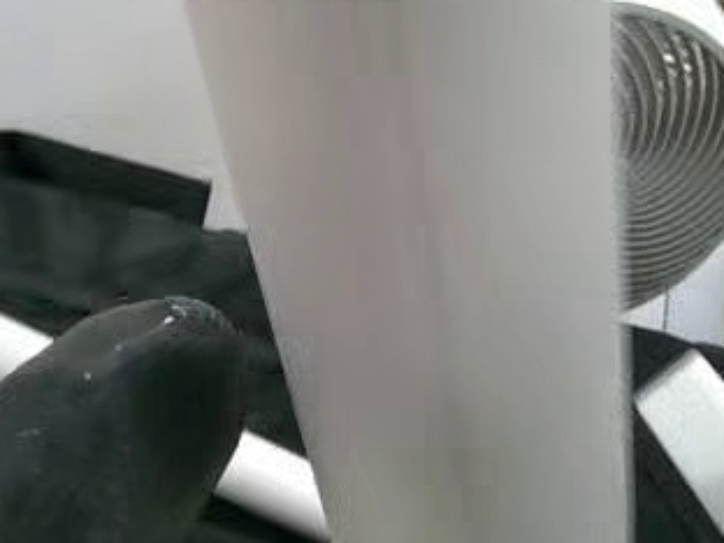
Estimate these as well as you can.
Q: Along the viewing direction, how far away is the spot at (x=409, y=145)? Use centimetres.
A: 7.2 cm
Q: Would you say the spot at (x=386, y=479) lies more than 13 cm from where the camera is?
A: no
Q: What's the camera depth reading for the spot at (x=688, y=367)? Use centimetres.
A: 14.0 cm
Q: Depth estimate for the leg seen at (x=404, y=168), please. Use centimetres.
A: 7.4 cm
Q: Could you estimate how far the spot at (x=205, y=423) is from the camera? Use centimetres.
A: 8.7 cm
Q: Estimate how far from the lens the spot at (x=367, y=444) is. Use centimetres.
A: 9.0 cm
